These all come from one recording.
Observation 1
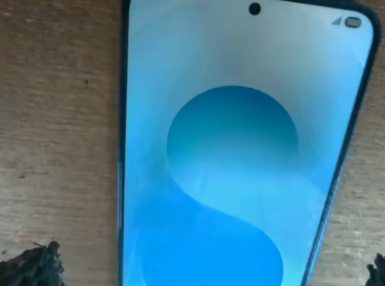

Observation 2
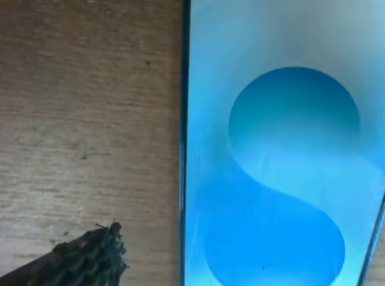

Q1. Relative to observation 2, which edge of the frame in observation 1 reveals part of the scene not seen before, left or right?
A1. right

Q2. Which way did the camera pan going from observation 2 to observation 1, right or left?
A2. right

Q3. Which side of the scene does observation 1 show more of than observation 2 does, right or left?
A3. right

